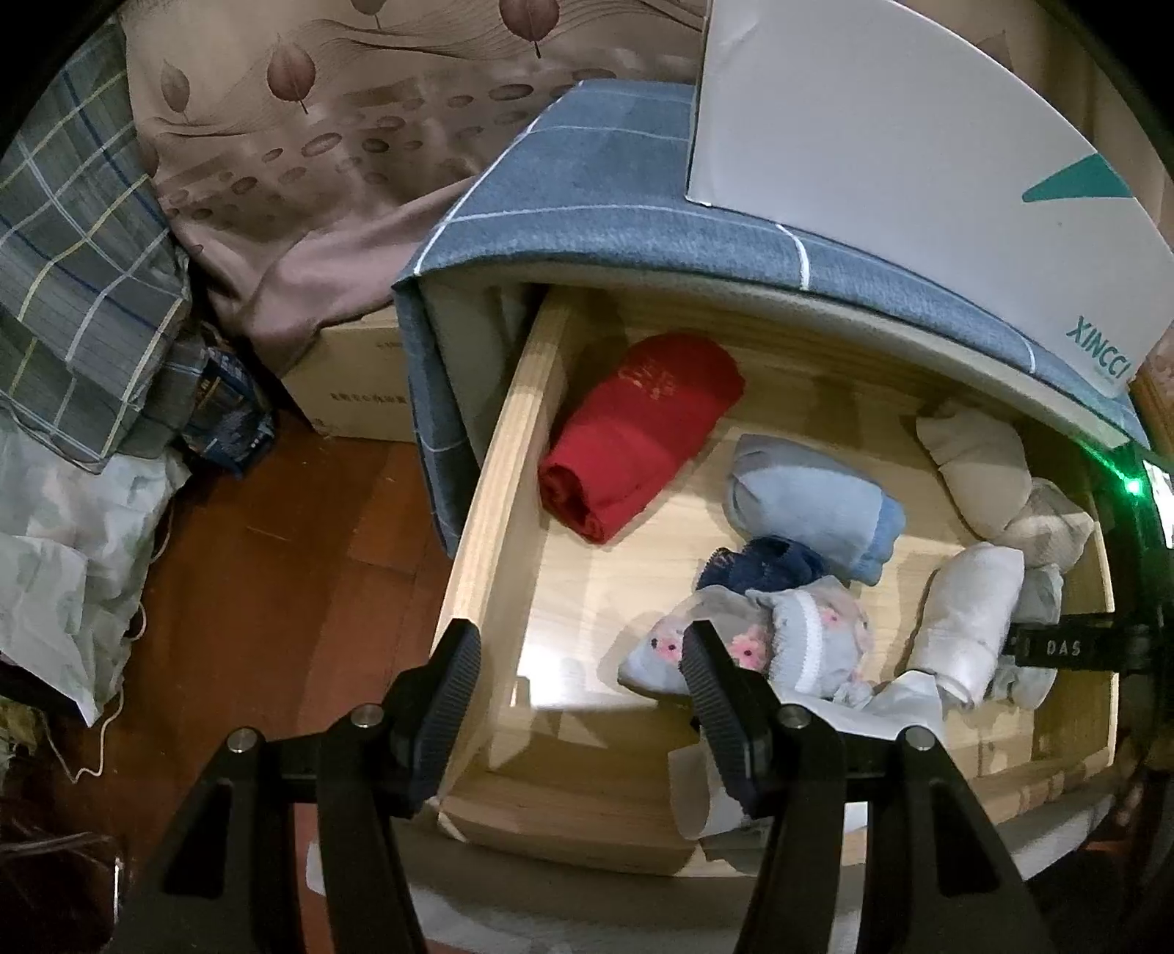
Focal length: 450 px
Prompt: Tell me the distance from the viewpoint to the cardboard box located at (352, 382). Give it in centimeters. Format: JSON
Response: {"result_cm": 51.8}

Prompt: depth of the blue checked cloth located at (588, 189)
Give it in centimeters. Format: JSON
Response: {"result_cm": 14.9}

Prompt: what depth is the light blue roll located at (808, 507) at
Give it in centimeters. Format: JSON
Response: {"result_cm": 20.2}

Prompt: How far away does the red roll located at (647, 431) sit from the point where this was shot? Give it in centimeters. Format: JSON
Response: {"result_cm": 20.8}

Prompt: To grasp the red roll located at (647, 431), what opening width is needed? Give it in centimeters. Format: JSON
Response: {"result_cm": 5.9}

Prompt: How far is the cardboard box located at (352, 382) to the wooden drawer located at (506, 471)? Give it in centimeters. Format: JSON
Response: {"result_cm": 46.3}

